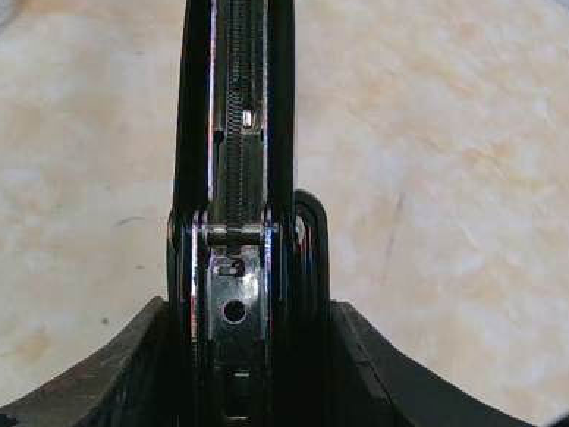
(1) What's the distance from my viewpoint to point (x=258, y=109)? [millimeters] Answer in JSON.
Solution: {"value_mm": 120}
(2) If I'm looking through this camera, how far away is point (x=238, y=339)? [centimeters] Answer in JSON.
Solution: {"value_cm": 11.4}
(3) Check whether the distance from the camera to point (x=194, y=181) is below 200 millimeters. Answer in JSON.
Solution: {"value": true}
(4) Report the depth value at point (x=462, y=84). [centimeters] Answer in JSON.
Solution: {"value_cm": 42.8}
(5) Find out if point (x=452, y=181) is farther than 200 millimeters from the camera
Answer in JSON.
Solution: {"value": true}
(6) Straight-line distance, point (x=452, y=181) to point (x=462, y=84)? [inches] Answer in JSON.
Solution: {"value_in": 3.1}
